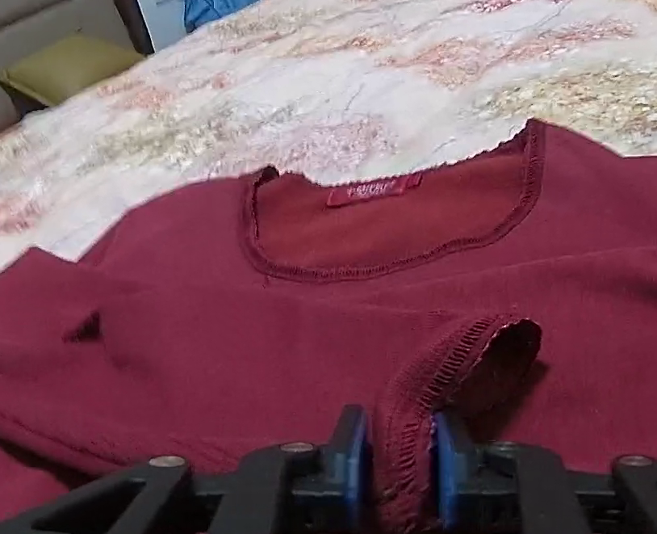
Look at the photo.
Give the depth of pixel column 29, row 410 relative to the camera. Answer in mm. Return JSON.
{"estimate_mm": 211}
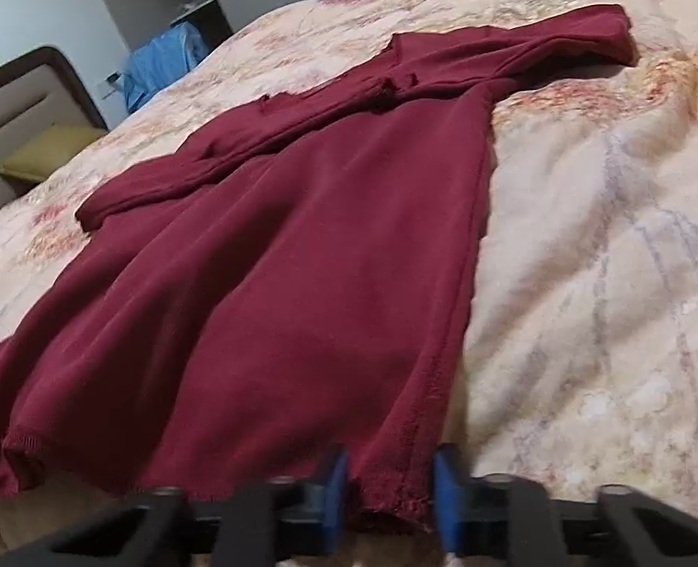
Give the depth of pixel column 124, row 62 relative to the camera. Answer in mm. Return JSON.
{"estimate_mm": 2760}
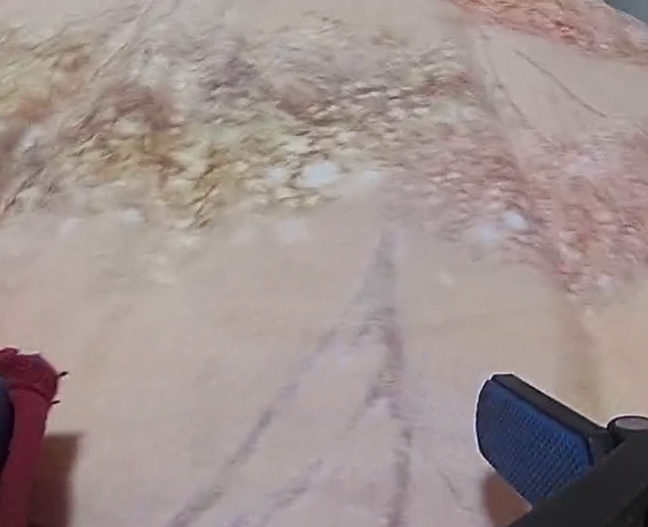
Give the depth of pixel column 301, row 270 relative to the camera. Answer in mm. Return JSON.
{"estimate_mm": 227}
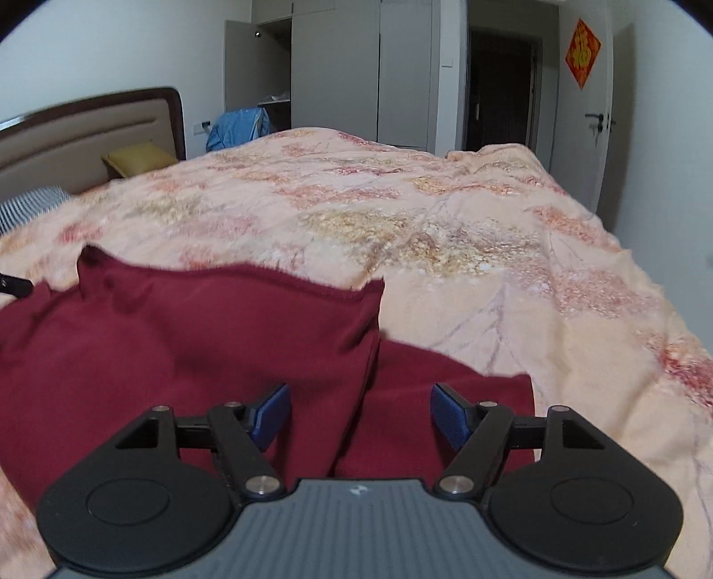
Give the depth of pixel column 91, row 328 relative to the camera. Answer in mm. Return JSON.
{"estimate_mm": 235}
